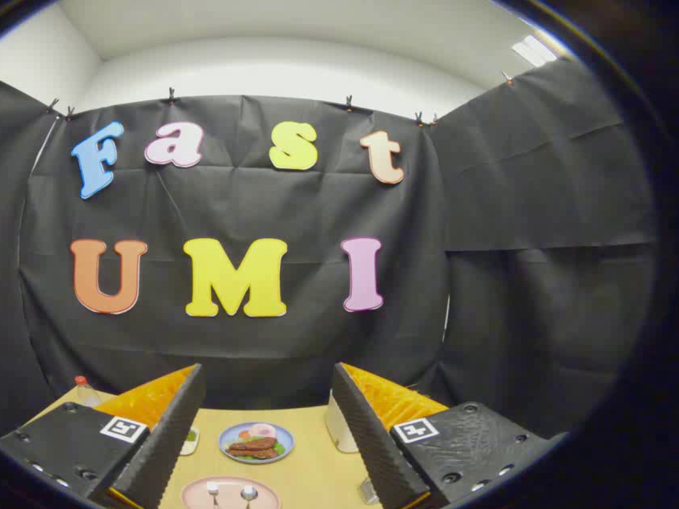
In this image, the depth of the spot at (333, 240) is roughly 92.3 cm.
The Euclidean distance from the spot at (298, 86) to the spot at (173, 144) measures 68.4 cm.
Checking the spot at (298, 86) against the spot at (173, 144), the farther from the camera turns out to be the spot at (298, 86).
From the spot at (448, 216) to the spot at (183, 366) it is 122.0 cm.
